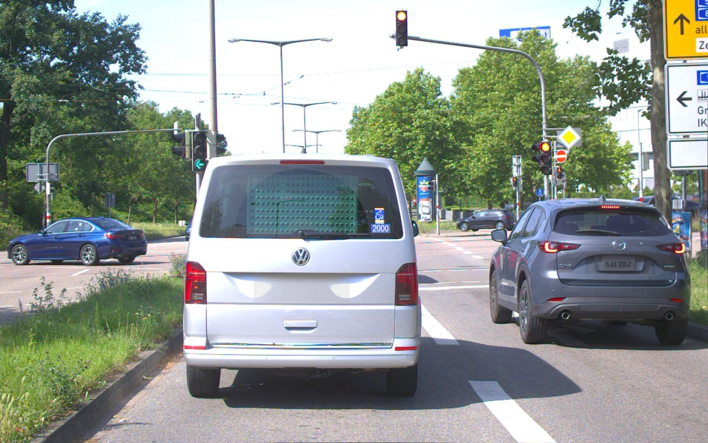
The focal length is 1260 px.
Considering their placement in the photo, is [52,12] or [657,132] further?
[52,12]

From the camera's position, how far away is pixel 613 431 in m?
8.79

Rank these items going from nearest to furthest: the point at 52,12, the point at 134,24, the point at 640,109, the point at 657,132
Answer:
the point at 657,132 < the point at 640,109 < the point at 52,12 < the point at 134,24

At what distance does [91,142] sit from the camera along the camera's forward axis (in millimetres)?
73030

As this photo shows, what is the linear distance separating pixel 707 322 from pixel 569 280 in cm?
306

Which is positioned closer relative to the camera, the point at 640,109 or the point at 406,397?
the point at 406,397

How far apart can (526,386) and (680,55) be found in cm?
1087

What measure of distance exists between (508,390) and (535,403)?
0.66 meters

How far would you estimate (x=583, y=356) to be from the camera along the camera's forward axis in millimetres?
13176

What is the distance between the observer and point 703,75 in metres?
20.4

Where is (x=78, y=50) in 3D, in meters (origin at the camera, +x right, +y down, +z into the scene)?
(-16.96, -10.27, 78.50)

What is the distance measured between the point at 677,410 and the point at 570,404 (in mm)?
827

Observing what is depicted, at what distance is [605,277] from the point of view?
44.5 feet

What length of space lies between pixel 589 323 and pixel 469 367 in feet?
7.92

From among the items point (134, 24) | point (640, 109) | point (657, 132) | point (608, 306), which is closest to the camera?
point (608, 306)

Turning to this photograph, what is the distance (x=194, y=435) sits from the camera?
340 inches

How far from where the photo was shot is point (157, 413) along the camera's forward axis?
9.45m

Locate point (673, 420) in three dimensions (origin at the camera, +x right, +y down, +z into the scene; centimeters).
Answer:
(235, 147, 922)

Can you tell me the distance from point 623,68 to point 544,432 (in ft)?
56.0

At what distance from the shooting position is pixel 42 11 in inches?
2902

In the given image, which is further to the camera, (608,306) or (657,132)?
(657,132)

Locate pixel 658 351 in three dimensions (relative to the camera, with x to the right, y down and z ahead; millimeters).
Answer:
(3387, 1478, 13960)

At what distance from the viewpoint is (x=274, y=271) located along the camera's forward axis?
30.2 feet
